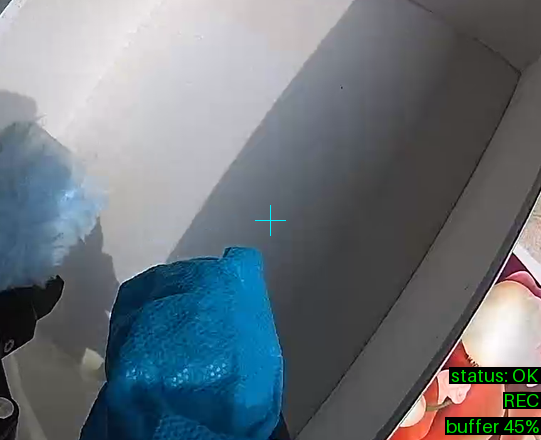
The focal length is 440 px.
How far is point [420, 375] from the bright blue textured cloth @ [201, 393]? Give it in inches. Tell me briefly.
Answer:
About 2.4 in apart.
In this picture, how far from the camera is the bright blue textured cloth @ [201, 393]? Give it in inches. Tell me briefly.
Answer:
Looks like 3.2 in.
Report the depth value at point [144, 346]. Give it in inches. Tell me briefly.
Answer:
3.3 in.
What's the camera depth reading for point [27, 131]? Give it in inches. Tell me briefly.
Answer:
4.8 in.
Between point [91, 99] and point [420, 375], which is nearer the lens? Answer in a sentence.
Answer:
Point [420, 375] sits closer.
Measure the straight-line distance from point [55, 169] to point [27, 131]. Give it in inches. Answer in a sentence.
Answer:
They're about 0.7 in apart.
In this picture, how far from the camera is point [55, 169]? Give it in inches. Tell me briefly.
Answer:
Roughly 4.7 in.
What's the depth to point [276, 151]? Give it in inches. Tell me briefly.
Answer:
Estimated at 8.6 in.
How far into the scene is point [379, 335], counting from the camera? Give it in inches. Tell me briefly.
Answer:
Around 7.3 in.
